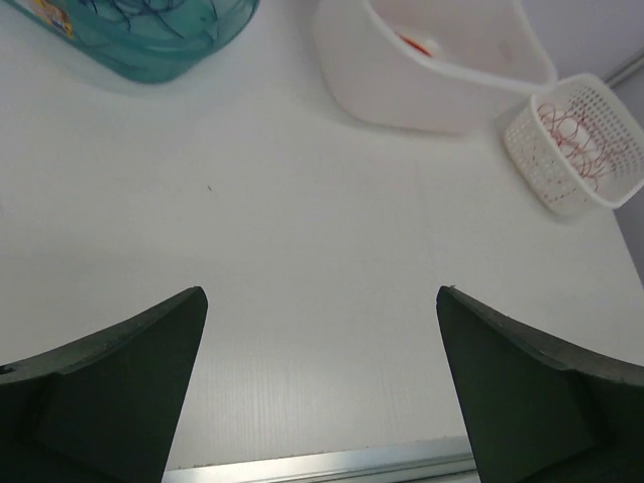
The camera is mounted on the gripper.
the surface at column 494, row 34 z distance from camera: 67.5 centimeters.
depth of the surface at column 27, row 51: 40.6 centimeters.
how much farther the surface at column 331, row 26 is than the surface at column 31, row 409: 47.8 centimeters.
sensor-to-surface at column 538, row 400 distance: 7.8 centimeters.
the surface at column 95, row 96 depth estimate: 41.8 centimeters.
